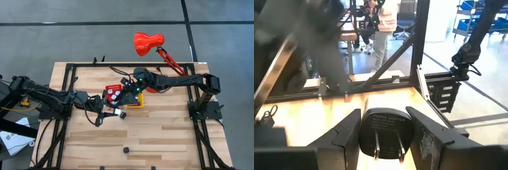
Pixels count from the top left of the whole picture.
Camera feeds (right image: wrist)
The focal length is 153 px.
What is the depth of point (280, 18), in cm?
10.6
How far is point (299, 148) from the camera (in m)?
0.04
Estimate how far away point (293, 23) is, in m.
0.11
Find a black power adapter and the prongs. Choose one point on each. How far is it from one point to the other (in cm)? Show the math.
Black power adapter: at (385, 134), depth ≈ 8.5 cm
Prongs: at (377, 152), depth ≈ 7.9 cm
Difference in the image plane ≈ 0.9 cm
Depth difference = 8.5 - 7.9 = 0.6 cm
Straight-line distance = sqrt(difference in the image plane^2 + depth difference^2) = sqrt(0.9^2 + 0.6^2) = 1.1 cm
